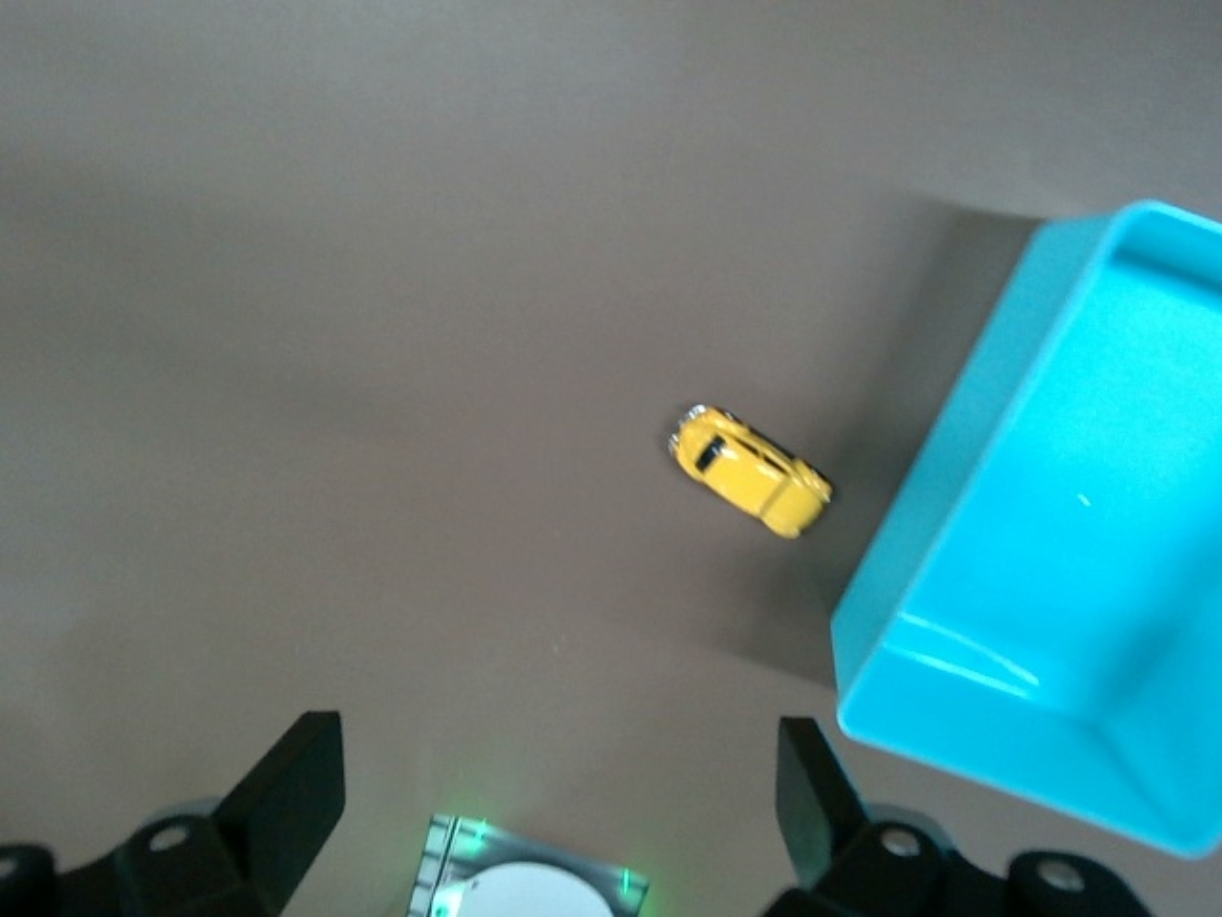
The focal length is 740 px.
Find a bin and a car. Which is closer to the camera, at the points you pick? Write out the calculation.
Bin: pixel (917, 629), depth ~ 52.1 cm
Car: pixel (753, 470), depth ~ 46.0 cm
Comparison: 46.0 < 52.1
Answer: car
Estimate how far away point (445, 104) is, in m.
0.44
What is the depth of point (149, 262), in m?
0.49
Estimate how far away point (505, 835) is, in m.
0.63
